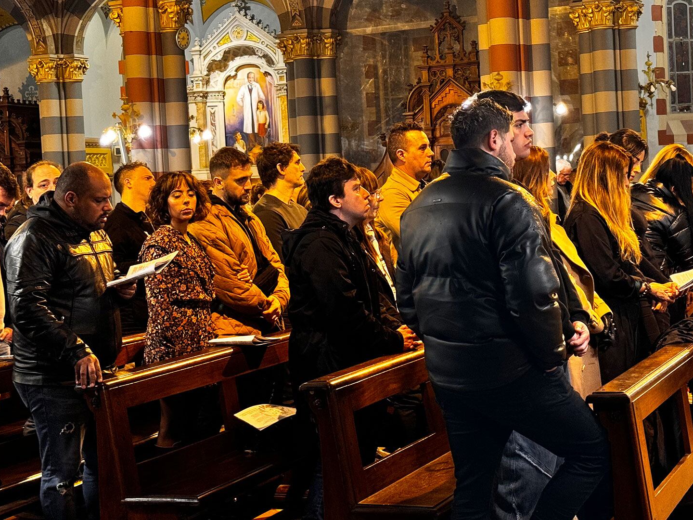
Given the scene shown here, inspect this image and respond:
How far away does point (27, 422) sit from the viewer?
5.32 metres

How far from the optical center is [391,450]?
4.93 metres

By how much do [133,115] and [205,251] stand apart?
29.0ft

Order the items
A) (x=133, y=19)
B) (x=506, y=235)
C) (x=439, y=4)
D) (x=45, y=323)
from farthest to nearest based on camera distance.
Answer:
1. (x=439, y=4)
2. (x=133, y=19)
3. (x=45, y=323)
4. (x=506, y=235)

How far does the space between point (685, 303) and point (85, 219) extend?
3.33 meters

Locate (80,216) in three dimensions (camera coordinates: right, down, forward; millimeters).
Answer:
(-1097, -179, 4080)

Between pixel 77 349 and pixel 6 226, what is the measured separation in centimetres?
312

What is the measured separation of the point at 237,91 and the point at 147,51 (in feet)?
21.4

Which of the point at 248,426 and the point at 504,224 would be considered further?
the point at 248,426

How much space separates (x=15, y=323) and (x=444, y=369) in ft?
6.09

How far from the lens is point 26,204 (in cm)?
800

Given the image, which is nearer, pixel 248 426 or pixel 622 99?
pixel 248 426

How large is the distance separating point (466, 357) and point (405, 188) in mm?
2692

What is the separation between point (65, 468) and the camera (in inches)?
158

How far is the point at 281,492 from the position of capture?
5270mm

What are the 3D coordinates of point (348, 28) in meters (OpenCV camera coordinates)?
(0.04, -4.18, 17.80)

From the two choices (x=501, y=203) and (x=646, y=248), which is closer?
(x=501, y=203)

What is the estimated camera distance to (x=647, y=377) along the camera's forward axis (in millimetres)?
3472

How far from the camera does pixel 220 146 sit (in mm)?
20142

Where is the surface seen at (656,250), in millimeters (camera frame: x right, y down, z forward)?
(1673, -51, 5312)

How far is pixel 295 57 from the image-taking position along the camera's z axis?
57.8 ft

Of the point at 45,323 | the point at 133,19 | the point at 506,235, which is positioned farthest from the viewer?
the point at 133,19

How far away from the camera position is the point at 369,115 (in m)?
17.8
